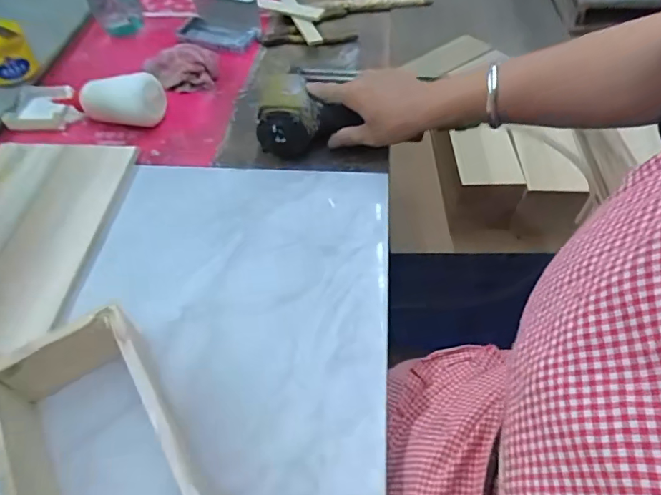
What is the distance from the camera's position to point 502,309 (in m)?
0.836

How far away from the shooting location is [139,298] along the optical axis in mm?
417

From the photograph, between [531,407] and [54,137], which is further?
[54,137]

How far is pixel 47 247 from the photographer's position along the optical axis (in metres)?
0.502

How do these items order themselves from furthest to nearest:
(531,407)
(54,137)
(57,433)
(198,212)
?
1. (54,137)
2. (198,212)
3. (57,433)
4. (531,407)

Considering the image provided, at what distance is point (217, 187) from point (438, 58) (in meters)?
0.980

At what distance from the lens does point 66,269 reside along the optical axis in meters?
0.509

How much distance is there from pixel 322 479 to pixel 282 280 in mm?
177

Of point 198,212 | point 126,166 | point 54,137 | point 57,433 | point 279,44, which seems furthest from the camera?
point 279,44

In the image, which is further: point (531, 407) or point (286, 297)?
point (286, 297)

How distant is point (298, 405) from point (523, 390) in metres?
0.217

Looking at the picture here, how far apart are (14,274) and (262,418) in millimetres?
327

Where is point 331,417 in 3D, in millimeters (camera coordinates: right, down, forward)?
(1, 132, 358)

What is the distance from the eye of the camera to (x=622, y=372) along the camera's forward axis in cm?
15.2

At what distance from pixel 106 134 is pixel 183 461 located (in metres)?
0.473

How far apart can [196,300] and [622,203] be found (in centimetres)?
33.8

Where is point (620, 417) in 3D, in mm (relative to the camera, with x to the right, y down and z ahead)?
(91, 53, 145)

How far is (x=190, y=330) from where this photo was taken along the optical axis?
40.3 cm

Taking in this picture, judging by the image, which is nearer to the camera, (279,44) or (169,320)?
(169,320)

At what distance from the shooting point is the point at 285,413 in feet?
1.186

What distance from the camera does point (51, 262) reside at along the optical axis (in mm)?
503

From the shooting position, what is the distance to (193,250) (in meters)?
0.459

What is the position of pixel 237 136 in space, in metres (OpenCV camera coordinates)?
(-0.118, -0.140, 0.581)
